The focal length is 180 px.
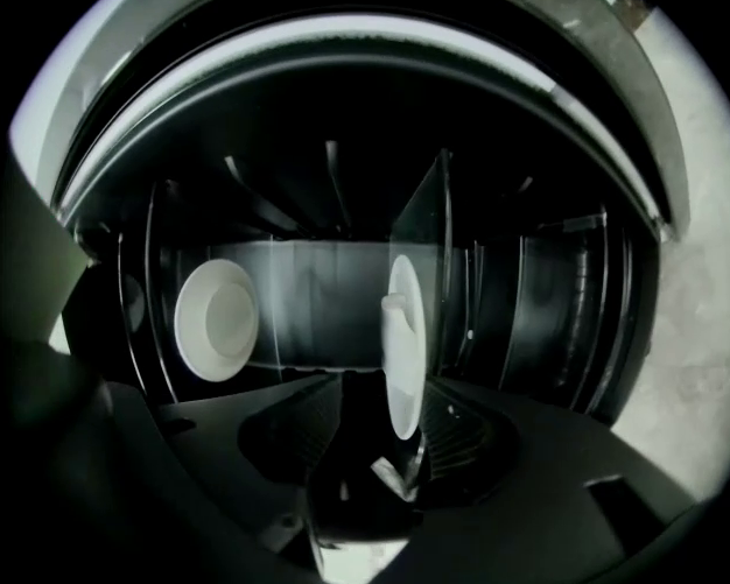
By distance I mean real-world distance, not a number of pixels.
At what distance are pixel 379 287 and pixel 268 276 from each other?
224 mm

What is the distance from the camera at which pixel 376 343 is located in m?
0.35

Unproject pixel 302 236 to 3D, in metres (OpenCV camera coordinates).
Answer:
(-0.117, -0.104, 0.313)

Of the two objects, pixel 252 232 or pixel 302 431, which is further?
pixel 252 232

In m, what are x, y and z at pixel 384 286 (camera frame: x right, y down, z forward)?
(0.038, -0.011, 0.341)

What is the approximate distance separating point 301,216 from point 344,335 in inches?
9.38

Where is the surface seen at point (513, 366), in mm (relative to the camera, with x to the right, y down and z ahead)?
(246, 126, 224)

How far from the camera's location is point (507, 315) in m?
0.25

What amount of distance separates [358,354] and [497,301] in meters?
0.29

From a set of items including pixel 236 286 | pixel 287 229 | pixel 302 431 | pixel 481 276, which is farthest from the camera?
pixel 481 276

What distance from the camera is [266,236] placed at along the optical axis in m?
0.30

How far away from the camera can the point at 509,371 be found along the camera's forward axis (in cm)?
23.1

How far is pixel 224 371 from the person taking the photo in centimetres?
17.3

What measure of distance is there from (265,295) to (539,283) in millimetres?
488

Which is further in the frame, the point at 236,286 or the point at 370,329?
the point at 370,329

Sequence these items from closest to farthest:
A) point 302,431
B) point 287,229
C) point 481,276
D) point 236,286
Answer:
1. point 302,431
2. point 236,286
3. point 287,229
4. point 481,276

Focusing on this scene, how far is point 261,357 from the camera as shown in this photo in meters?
0.35

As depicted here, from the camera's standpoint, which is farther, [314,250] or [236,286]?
[314,250]

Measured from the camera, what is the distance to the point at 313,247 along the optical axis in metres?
0.33

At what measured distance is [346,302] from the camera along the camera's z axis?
0.35m

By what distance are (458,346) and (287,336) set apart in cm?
37.2

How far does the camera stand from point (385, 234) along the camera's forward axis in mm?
291

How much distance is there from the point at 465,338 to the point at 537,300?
0.582ft
